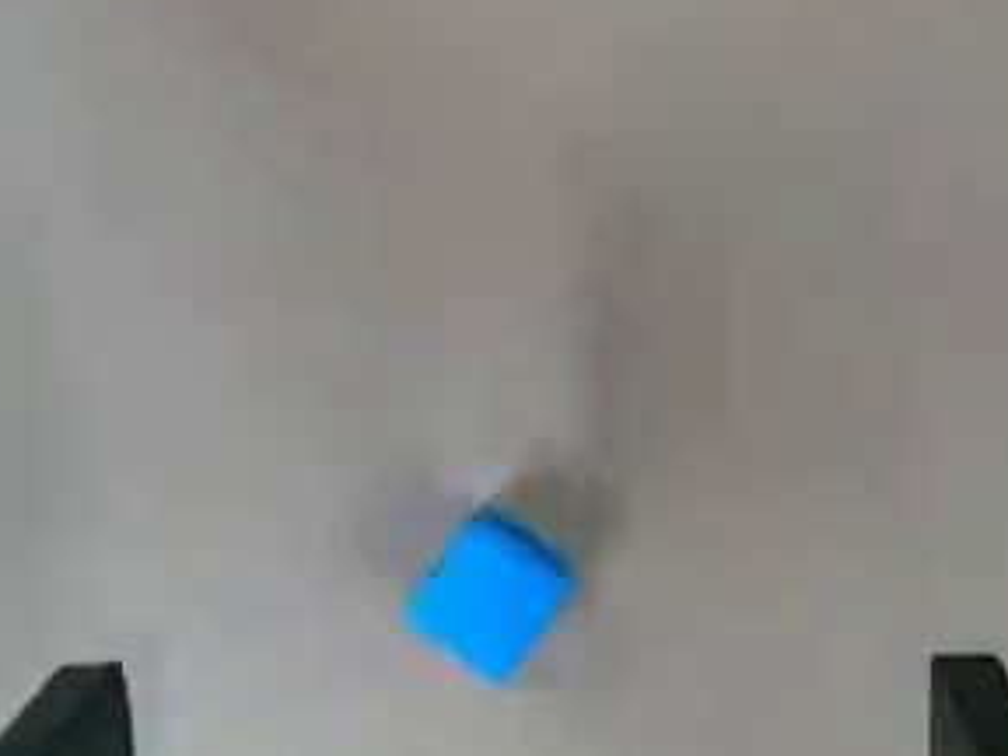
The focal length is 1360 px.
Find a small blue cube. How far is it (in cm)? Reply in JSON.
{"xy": [498, 586], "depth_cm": 22.3}
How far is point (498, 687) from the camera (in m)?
0.235
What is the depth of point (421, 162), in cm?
24.7
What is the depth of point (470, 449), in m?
0.240
